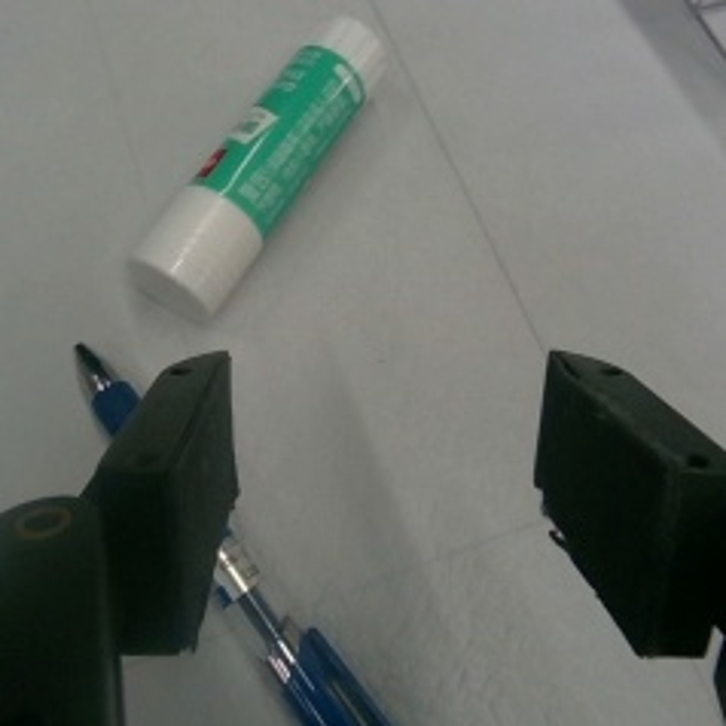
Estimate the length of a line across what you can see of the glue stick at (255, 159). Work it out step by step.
Real size ≈ 2.3 cm
Edge pixels: (227, 138), (298, 191)
Apparent size = sqrt((298 - 227)^2 + (191 - 138)^2) = 89 px
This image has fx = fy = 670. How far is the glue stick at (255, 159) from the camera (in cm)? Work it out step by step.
Distance = focal length * real size / apparent size = 670 * 2.3 / 89 = 17.3 cm
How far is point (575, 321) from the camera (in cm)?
18.6
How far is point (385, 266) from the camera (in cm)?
19.0
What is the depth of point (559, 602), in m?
0.16
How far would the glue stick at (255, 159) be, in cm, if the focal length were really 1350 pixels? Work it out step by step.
Distance = focal length * real size / apparent size = 1350 * 2.3 / 89 = 34.9 cm
